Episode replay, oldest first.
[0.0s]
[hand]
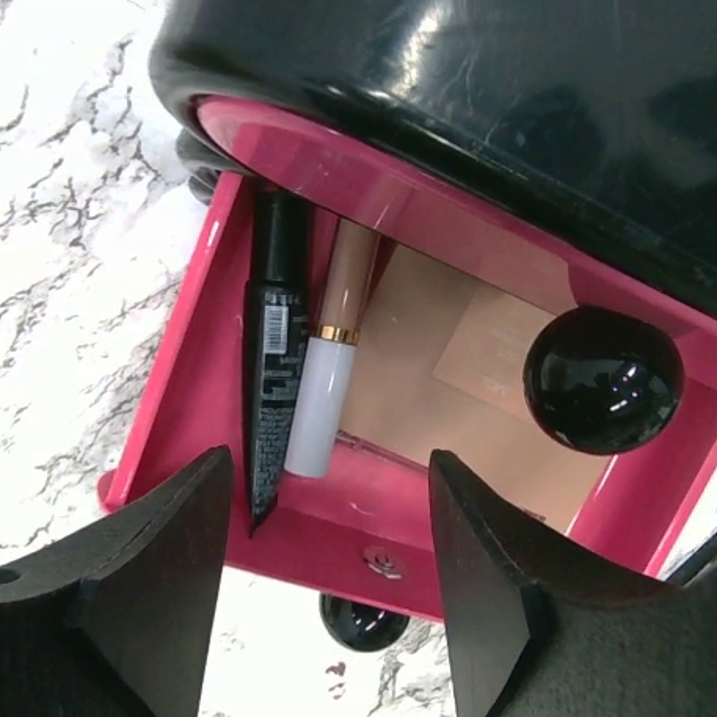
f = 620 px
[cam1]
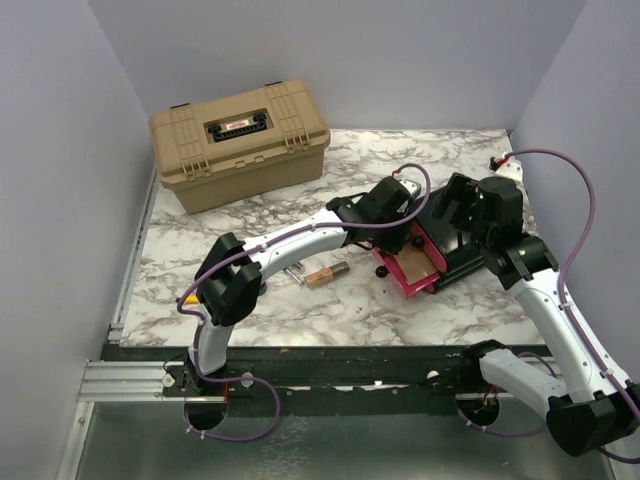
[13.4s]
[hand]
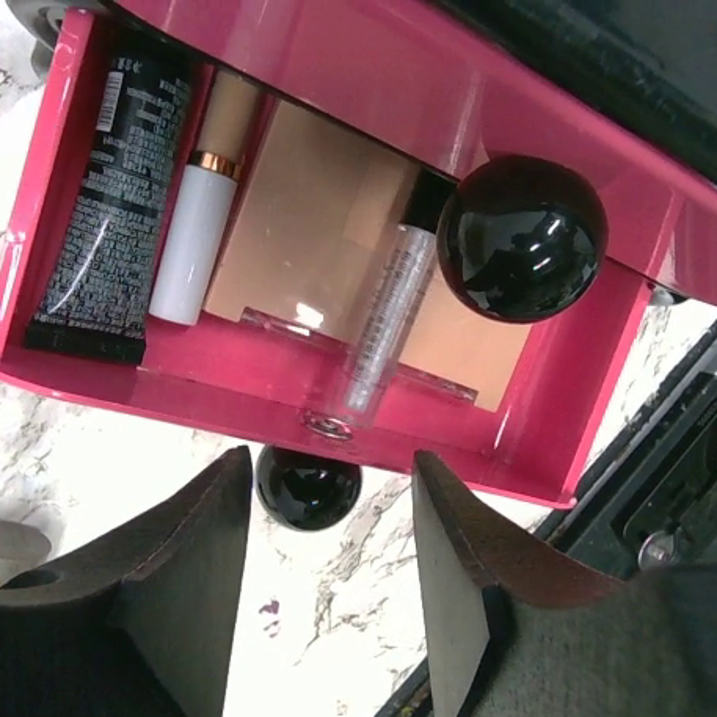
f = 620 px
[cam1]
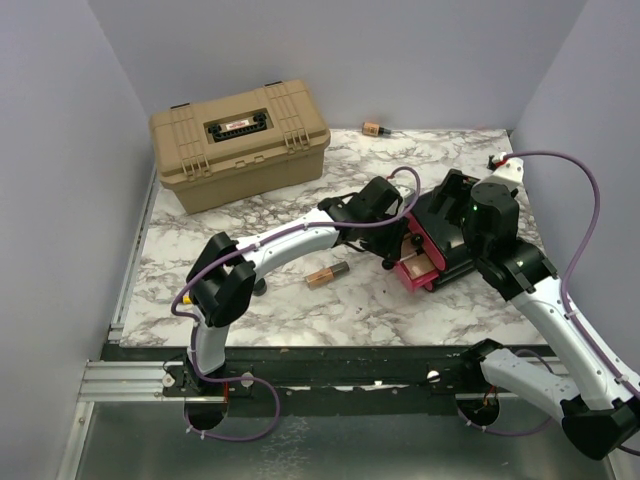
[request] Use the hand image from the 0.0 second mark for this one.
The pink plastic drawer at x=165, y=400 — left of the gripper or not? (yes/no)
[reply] Yes
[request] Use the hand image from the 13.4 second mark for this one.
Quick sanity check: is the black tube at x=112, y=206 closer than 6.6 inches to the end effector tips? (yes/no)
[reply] Yes
